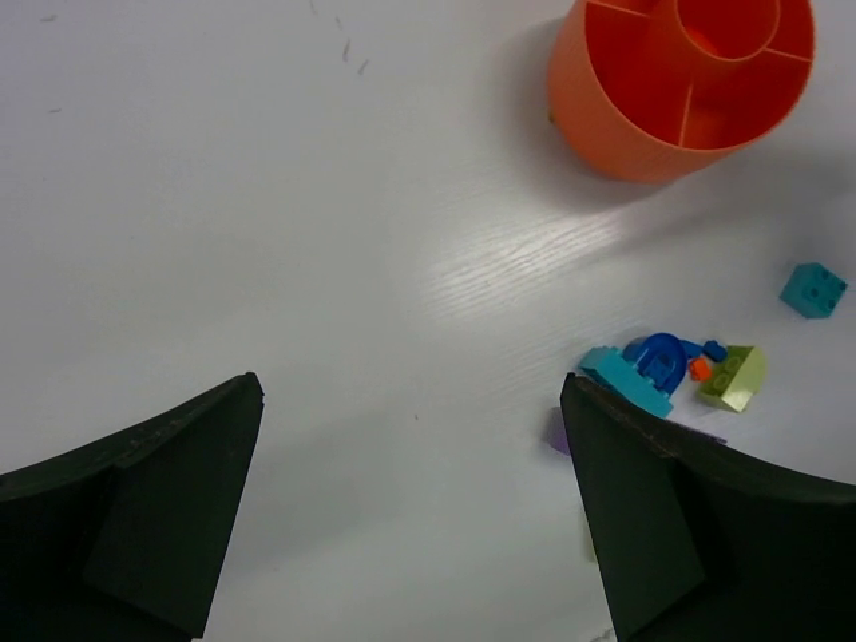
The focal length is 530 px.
[request] On a centred gripper, which side is a bumper pad against the teal lego located at (605, 364) least needed, right or left?
[reply] left
[request] Which should a helper touch first if told to work through the objects from left to right in this photo, the small teal cube located at (812, 290) or the teal lego located at (605, 364)?
[reply] the teal lego
[request] Is a leftward sweep from the image centre the one that risks meeting the small teal cube located at (812, 290)?
[reply] no
